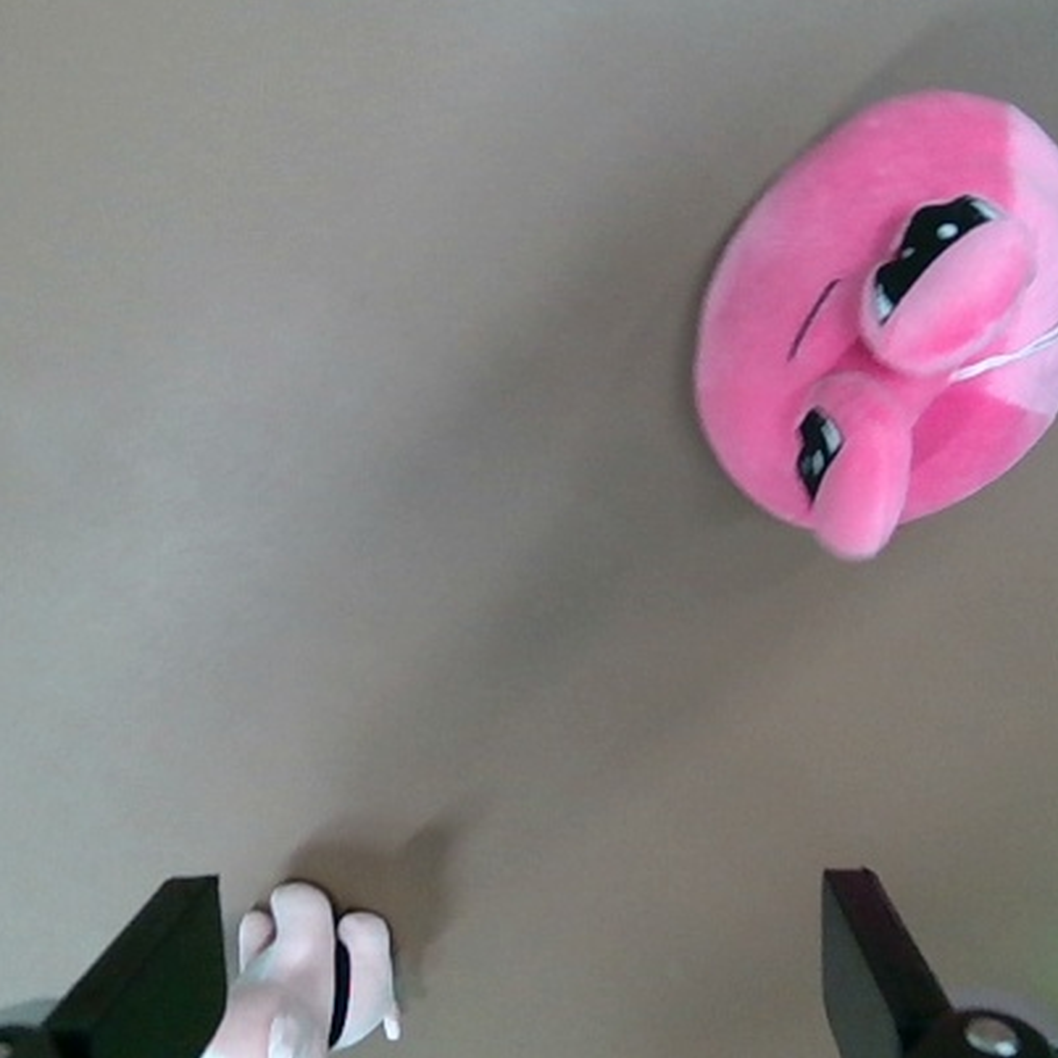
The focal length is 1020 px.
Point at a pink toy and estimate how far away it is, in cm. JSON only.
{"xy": [904, 314], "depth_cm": 32.5}
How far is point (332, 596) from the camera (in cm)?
60.8
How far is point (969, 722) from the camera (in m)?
0.61
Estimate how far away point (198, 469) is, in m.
0.57
